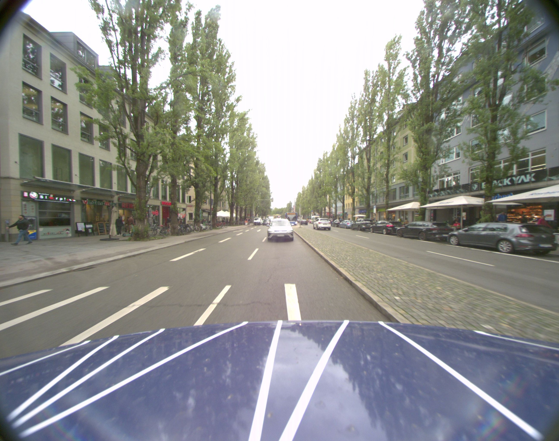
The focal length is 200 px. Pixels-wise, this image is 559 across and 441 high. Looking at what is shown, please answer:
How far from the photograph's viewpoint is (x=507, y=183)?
1718 centimetres

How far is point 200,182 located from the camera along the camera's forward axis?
22.1m

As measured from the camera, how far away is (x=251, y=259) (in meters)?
8.06

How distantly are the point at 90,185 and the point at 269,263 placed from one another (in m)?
21.1

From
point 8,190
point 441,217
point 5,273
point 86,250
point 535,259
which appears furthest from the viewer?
point 441,217

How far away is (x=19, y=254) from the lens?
9423 mm

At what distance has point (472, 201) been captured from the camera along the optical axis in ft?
53.7

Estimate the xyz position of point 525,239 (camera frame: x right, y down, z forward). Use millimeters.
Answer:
(10542, 748, 8469)

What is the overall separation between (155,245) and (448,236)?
19.3 m

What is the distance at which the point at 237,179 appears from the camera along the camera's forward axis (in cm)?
4242

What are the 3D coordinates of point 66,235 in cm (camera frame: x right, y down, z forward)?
(-1737, 106, 1594)

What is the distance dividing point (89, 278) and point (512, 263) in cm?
1468

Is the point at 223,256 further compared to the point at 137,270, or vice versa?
the point at 223,256

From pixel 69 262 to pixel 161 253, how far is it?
3.29 metres

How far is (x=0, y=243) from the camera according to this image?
12.8 metres

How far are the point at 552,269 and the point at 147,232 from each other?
69.1ft

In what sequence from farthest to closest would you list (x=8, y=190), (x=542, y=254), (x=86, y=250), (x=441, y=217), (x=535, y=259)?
1. (x=441, y=217)
2. (x=8, y=190)
3. (x=86, y=250)
4. (x=542, y=254)
5. (x=535, y=259)

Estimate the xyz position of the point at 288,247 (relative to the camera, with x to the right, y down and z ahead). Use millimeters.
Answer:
(439, 1382, 11045)

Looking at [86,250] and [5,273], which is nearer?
[5,273]

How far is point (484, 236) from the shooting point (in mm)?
9969

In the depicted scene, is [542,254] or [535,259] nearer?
[535,259]

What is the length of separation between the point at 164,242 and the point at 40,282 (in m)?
8.52

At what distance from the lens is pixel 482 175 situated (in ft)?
48.0
